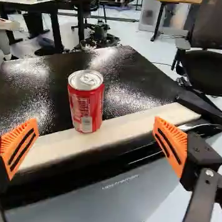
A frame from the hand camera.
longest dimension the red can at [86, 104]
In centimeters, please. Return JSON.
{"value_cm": 11.0}

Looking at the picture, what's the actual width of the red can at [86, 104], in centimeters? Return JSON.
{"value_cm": 5.3}

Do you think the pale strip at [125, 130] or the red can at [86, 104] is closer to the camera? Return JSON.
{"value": "red can"}

